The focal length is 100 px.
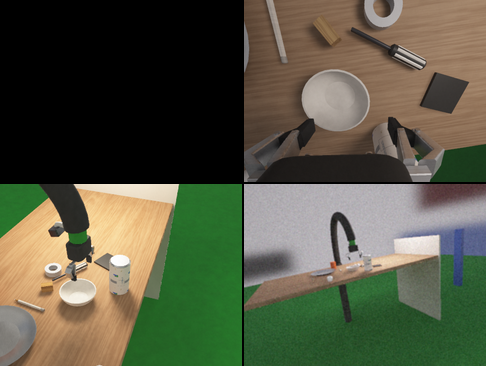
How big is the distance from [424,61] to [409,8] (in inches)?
3.65

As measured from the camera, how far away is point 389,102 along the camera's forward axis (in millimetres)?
223

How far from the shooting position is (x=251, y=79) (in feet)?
0.636

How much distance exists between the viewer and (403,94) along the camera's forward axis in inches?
8.63

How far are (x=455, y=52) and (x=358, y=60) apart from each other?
18.7 cm

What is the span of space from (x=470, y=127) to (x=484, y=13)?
24.2 cm

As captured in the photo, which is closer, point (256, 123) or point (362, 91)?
point (362, 91)

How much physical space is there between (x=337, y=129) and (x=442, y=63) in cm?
24.1

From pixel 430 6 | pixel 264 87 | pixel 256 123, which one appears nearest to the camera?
pixel 430 6

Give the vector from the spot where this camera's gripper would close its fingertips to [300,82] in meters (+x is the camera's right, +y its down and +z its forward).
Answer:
(-0.109, -0.055, 0.079)

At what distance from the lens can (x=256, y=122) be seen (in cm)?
22.1

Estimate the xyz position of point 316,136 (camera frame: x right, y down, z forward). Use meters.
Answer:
(-0.112, 0.106, 0.239)

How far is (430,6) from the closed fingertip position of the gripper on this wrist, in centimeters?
22.7

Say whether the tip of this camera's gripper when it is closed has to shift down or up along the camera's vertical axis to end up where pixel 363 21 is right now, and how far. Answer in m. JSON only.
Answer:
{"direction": "up", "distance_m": 0.157}

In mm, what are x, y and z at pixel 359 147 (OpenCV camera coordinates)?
(-15, 139, 255)

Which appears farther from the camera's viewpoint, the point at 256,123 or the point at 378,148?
the point at 256,123

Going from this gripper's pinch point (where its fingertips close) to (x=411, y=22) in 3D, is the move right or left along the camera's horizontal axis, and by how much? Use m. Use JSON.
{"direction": "right", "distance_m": 0.096}

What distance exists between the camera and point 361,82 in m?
0.168

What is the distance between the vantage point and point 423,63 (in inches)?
7.10

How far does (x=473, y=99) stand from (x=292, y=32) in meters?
0.391

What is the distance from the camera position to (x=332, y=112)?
0.213m

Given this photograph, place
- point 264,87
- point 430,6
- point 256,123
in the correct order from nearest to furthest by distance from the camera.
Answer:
point 430,6 < point 264,87 < point 256,123

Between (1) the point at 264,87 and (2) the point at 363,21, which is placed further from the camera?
(1) the point at 264,87

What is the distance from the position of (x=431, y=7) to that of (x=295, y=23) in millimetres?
230

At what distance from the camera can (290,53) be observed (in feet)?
0.604

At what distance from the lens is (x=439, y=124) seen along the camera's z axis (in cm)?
24.7

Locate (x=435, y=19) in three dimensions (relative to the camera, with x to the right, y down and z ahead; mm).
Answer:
(123, -125, 180)
